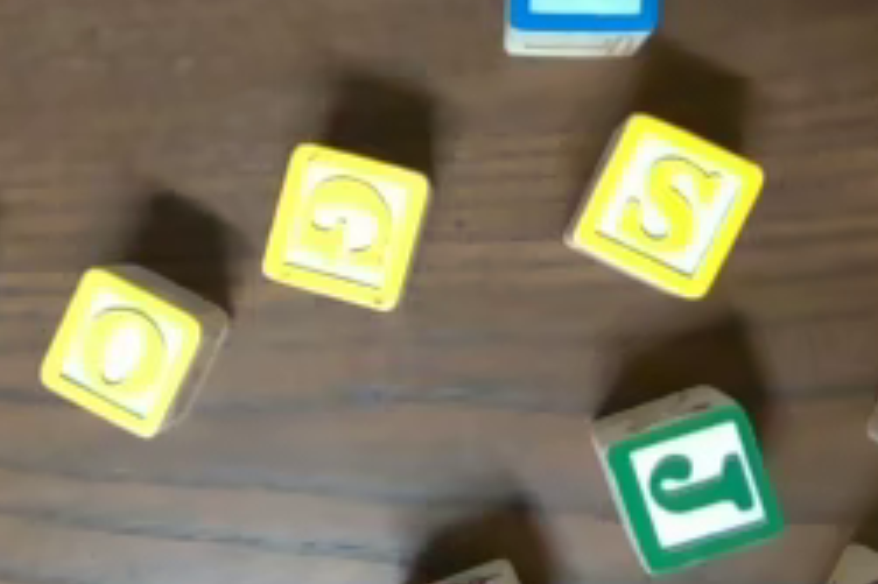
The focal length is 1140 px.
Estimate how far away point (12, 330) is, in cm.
28.9
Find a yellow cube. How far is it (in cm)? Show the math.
Pixel: (351, 208)
Endpoints: (276, 208), (418, 247)
Apparent size = √((418 − 276)² + (247 − 208)²) = 147 px
Actual size ≈ 3.2 cm
Depth = focal length × actual size / apparent size = 1140 × 3.2 / 147 = 24.8 cm
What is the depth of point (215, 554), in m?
0.287
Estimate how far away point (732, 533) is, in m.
0.238
